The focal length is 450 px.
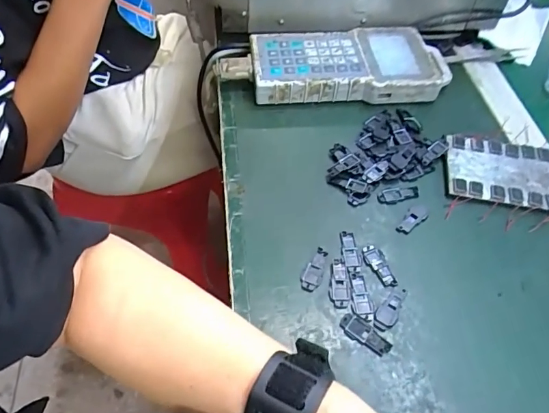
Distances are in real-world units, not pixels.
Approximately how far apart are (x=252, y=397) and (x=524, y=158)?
0.367 metres

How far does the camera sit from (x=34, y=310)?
0.225m

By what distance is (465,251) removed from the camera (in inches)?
15.21

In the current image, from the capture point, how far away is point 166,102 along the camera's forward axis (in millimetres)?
640

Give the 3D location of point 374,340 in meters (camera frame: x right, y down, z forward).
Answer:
(0.075, 0.101, 0.337)

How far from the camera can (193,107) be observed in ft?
2.090

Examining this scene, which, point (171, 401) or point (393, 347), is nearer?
point (171, 401)

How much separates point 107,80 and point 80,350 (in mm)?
445

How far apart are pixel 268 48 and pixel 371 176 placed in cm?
19.2

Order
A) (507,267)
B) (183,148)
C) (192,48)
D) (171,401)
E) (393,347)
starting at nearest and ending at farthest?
(171,401) → (393,347) → (507,267) → (183,148) → (192,48)

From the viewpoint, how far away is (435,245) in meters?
0.388

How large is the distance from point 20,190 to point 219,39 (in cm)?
36.0

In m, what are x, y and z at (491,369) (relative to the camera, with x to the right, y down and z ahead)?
(0.160, 0.120, 0.329)

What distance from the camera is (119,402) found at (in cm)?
95.5

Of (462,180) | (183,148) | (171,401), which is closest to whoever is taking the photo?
(171,401)

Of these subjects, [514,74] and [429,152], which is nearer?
[429,152]

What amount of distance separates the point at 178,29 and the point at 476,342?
69.4 cm

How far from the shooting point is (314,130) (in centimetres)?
46.7

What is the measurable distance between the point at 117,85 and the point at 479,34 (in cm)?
48.9

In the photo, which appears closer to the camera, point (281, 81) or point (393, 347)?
point (393, 347)

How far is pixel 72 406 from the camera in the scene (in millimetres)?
947

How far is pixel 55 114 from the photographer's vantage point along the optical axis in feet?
1.781

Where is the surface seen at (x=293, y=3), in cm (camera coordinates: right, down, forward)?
(2.2, -23.2, 51.3)
